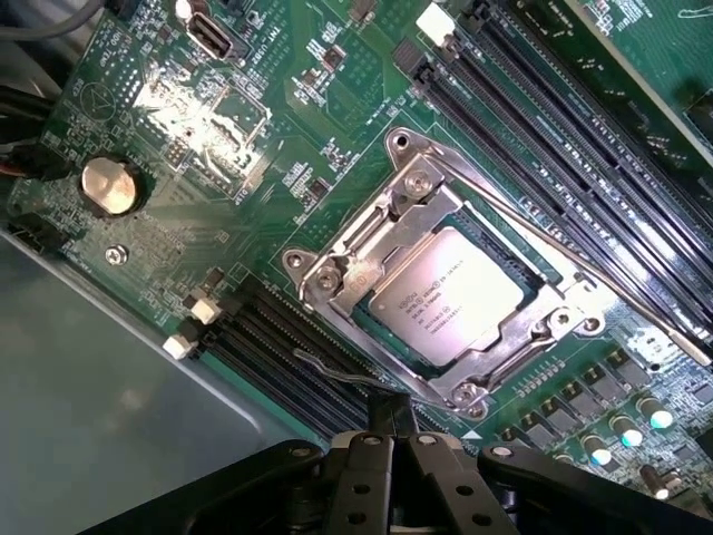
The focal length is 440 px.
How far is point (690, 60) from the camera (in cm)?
12.6
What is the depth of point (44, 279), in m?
0.166
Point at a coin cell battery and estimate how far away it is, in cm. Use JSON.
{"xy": [111, 183], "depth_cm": 15.3}
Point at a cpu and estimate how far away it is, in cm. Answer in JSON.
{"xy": [446, 307], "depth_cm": 15.5}
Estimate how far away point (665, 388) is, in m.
0.167
